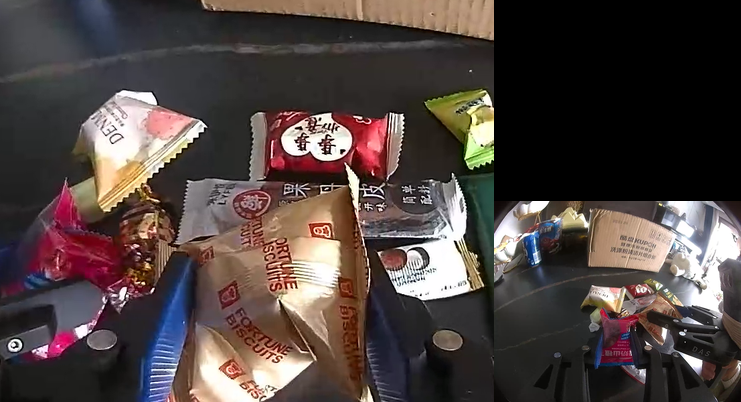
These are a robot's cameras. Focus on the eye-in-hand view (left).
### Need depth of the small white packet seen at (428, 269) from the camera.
The camera is 0.125 m from the small white packet seen at (428, 269).

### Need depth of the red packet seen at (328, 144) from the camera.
The camera is 0.150 m from the red packet seen at (328, 144).

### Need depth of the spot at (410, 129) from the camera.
The camera is 0.168 m from the spot at (410, 129).

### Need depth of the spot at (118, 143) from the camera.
The camera is 0.162 m from the spot at (118, 143).

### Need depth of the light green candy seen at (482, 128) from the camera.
The camera is 0.145 m from the light green candy seen at (482, 128).

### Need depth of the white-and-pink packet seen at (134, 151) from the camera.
The camera is 0.159 m from the white-and-pink packet seen at (134, 151).

